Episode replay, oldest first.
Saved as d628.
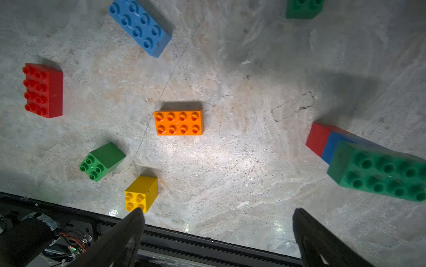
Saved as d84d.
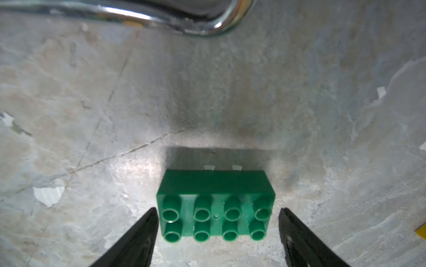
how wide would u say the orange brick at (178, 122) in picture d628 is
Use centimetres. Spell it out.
Three centimetres.
